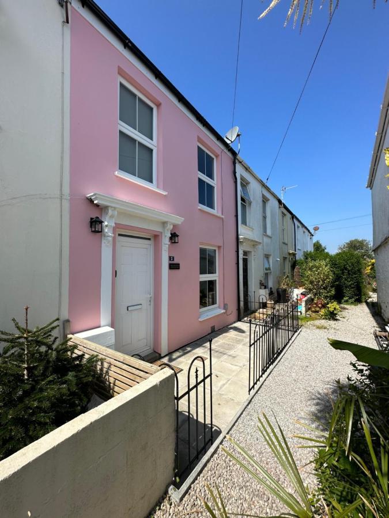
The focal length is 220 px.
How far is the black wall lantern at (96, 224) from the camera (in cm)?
367.6
